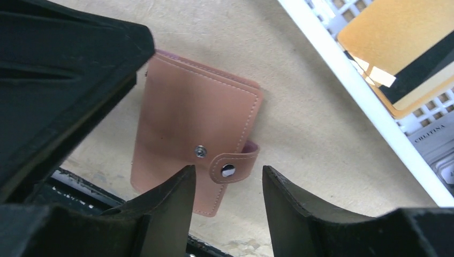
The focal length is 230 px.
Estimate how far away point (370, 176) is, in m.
0.17
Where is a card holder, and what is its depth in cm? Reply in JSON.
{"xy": [201, 101], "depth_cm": 14.7}
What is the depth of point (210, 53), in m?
0.15
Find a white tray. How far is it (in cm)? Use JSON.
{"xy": [314, 26], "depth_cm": 10.2}
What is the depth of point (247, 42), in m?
0.15
